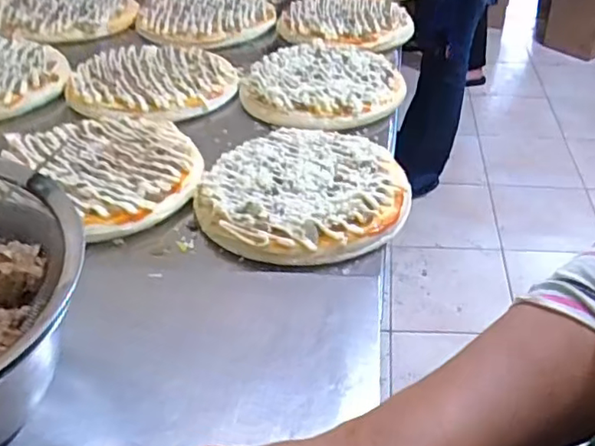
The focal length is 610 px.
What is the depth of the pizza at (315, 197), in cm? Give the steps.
Edge pixels: (193, 197), (411, 197)
Real size ~ 20.8 cm
Size in pixels = 411 - 193 = 218 px
Distance = focal length * real size / size in pixels = 610 * 20.8 / 218 = 58.2 cm
